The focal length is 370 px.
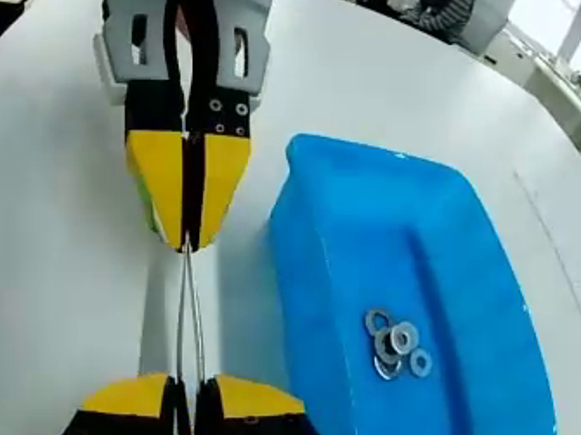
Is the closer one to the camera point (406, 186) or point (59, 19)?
point (406, 186)

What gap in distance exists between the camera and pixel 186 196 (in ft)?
0.471

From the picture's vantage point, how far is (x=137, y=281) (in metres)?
0.147

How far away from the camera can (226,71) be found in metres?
0.147

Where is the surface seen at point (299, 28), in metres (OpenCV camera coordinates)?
(0.022, -0.237, 0.422)

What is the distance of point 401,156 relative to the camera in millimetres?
188

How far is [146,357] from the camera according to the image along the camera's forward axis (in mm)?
129

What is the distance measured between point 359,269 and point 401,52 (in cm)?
45.0

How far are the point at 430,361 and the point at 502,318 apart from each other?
0.044 meters

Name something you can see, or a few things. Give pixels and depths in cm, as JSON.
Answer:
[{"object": "container", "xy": [455, 309], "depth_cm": 19.3}, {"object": "tweezers", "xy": [188, 300], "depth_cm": 15.1}]

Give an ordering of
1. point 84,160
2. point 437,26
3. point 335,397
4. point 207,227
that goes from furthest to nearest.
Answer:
point 437,26, point 84,160, point 207,227, point 335,397

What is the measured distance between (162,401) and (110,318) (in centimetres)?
6.2

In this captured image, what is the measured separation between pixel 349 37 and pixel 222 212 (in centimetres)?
42.6

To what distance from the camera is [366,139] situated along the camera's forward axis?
0.965 ft

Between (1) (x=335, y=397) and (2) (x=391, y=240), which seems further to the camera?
(2) (x=391, y=240)

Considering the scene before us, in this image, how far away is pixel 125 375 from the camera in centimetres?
12.0

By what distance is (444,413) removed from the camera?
0.160m

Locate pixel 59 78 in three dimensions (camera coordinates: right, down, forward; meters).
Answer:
(-0.161, -0.103, 0.212)
